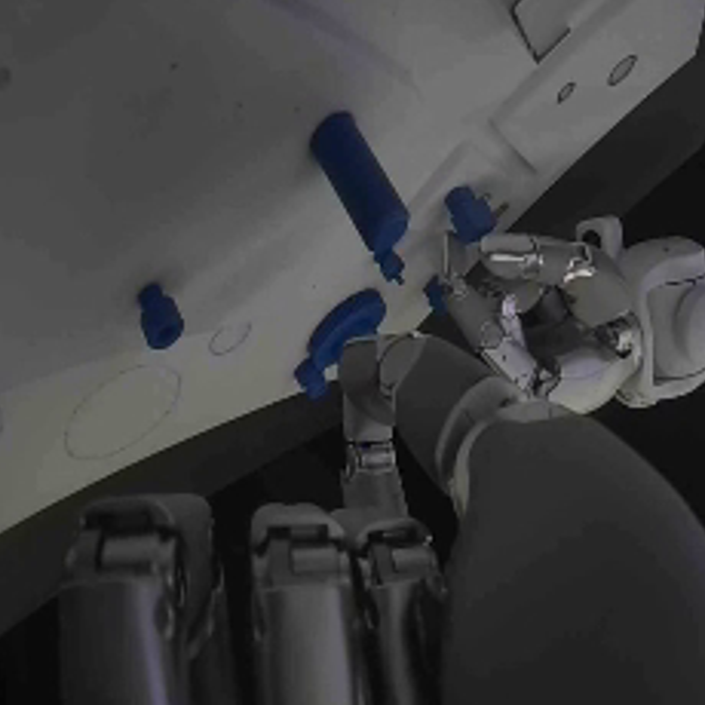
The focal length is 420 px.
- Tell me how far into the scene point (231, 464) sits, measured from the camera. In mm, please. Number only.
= 392
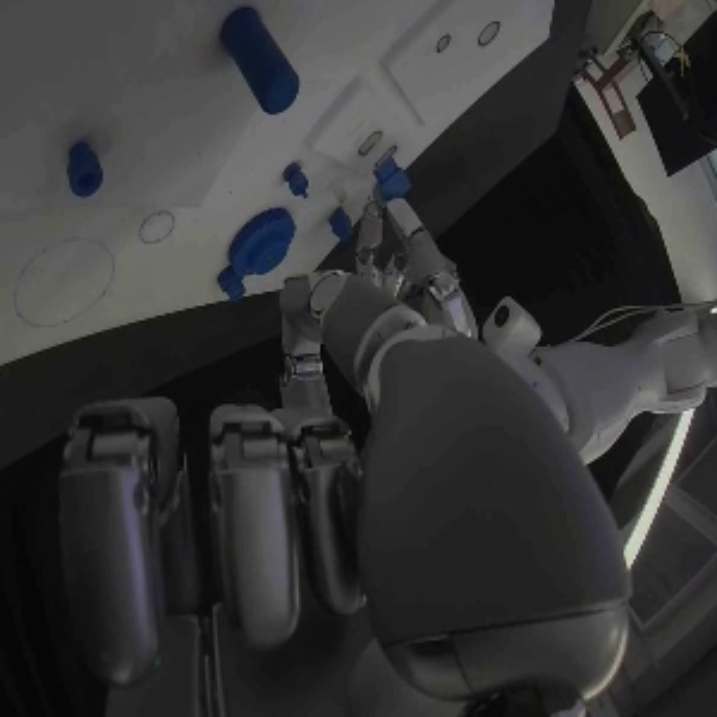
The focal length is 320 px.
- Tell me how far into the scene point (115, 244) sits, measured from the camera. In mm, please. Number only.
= 156
